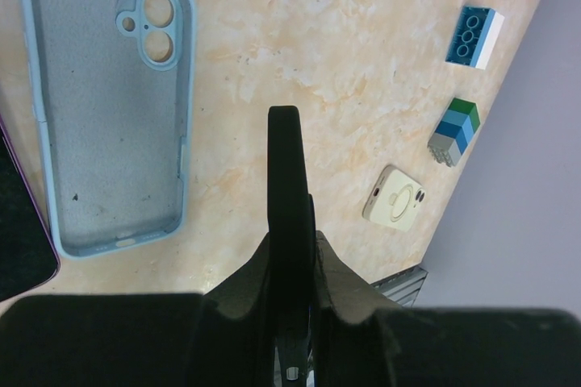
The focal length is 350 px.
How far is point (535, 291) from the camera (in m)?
0.652
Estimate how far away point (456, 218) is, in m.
0.742
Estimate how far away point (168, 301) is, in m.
0.034
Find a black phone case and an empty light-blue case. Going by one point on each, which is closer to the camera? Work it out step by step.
Black phone case: at (286, 185), depth ≈ 10.7 cm
Empty light-blue case: at (109, 130), depth ≈ 18.8 cm
Depths: 10.7 < 18.8
Closer to the camera: black phone case
